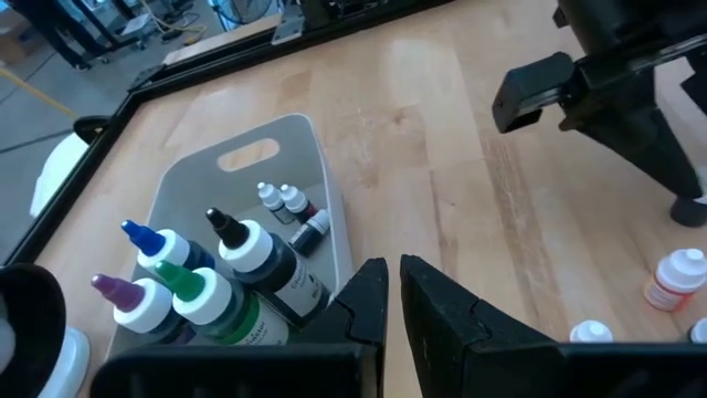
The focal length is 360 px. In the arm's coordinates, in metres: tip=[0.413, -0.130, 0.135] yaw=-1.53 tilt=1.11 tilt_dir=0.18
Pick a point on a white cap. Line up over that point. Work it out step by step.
White cap: pixel (590, 332)
Spot straight below the gripper: (442, 391)
Gap right in the picture: about 0.075 m
Gap up in the picture: about 0.007 m
Picture right, in the arm's axes = (cos(yaw), sin(yaw)) = (cos(-1.53), sin(-1.53)) = (0.041, -0.999)
Picture up, in the arm's axes = (-sin(yaw), cos(yaw)) = (0.999, 0.041)
Move = gap right * picture right + gap up * picture up = 0.075 * (0.041, -0.999) + 0.007 * (0.999, 0.041) = (0.010, -0.075) m
Target = tip + move = (0.413, -0.130) + (0.010, -0.075) = (0.423, -0.205) m
Distance to move = sqrt(0.010^2 + (-0.075)^2) = 0.076 m
Lined up already (within 0.02 m)? 0.076 >= 0.02, so no
